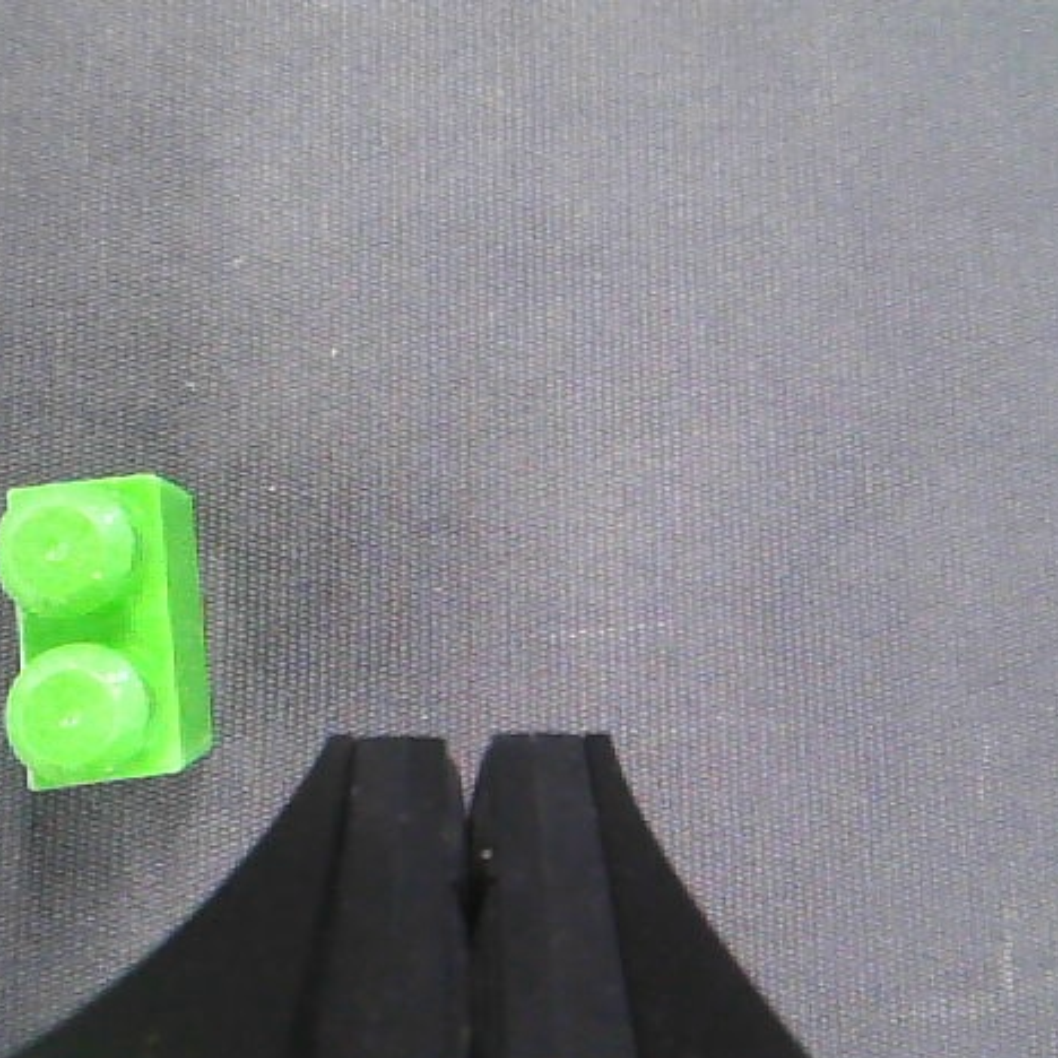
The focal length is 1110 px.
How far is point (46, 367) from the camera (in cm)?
26.1
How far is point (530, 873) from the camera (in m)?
0.085
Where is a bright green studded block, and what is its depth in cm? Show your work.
Pixel: (96, 559)
Endpoints: (88, 479), (113, 779)
Size in the image = sqrt((113 - 88)^2 + (779 - 479)^2) = 301 px
Physical size: about 5.8 cm
Depth = focal length * physical size / size in the image = 1110 * 5.8 / 301 = 21.4 cm
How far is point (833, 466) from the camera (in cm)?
26.2
